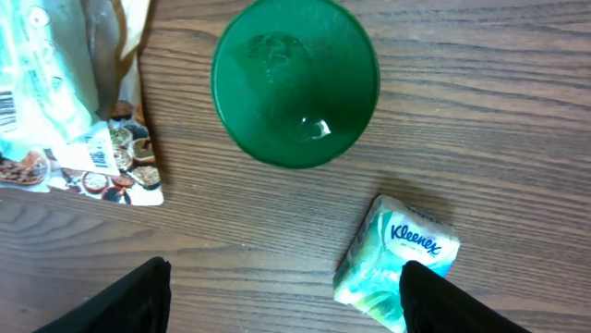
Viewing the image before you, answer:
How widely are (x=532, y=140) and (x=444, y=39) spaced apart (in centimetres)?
7.7

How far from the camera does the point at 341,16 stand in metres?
0.102

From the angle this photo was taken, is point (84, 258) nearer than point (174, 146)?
No

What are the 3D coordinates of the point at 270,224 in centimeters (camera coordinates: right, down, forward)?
(-1.7, 4.4, 22.5)

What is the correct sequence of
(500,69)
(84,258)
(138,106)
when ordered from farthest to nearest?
1. (84,258)
2. (138,106)
3. (500,69)

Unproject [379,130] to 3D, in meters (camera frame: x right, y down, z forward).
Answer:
(0.055, -0.022, 0.189)

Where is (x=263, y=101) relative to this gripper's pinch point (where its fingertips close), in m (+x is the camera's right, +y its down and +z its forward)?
(-0.011, -0.059, 0.018)

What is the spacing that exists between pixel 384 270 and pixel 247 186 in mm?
109

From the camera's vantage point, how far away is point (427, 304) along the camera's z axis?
0.077m

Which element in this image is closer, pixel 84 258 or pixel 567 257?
pixel 567 257

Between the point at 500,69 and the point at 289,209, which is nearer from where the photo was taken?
the point at 500,69

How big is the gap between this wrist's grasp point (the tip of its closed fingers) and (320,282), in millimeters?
144

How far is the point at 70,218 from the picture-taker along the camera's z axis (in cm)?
27.6

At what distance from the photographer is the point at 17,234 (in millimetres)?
300

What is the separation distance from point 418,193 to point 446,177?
1.9 cm

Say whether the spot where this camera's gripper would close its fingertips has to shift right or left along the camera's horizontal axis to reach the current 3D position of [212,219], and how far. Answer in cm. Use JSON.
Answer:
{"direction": "left", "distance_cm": 6.3}

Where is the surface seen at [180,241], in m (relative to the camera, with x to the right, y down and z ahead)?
(-0.094, 0.064, 0.250)

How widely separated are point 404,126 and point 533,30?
0.080 m

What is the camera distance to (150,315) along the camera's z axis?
0.269 feet

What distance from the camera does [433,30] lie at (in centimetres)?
16.8

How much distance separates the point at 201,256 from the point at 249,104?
0.583 ft

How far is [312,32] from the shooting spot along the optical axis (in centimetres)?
10.4

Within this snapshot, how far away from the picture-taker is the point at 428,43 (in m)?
0.170

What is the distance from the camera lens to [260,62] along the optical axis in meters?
0.110

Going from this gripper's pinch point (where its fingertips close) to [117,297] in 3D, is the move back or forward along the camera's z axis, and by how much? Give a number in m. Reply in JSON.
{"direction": "back", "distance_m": 0.027}

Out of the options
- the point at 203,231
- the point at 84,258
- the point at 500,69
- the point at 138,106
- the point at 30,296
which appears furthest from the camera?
the point at 30,296

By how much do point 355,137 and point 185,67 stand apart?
0.499ft
